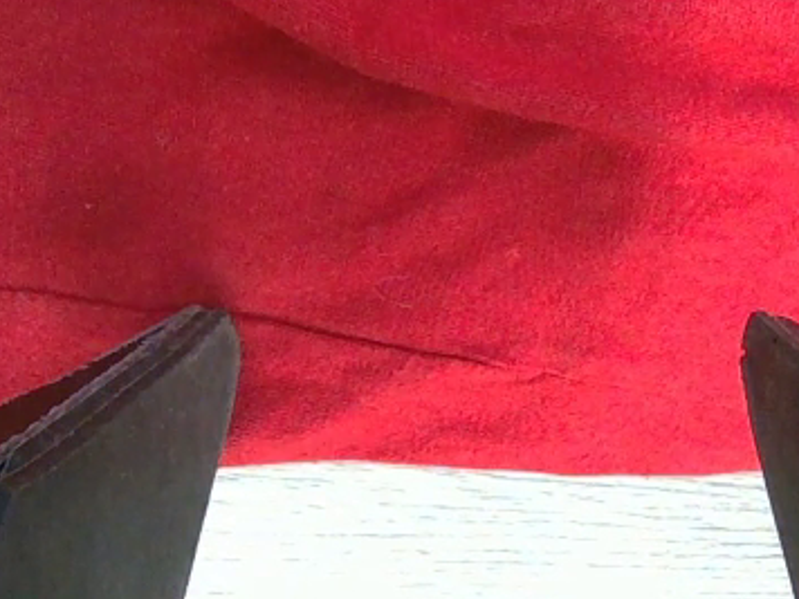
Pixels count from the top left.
(1) How big is the gap between the gripper tips and the red cloth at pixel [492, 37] in inches? Leave out the unit.
Solution: 1.9
